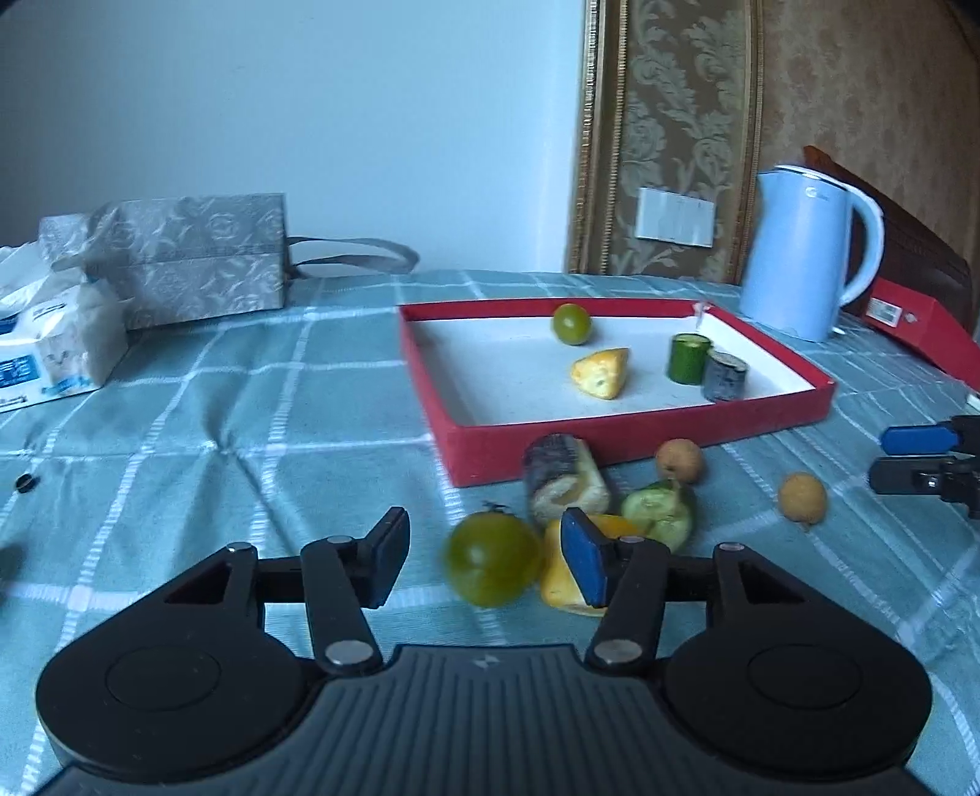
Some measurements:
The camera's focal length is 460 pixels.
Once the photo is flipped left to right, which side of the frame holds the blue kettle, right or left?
Left

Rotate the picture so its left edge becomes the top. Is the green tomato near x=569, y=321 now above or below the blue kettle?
Above

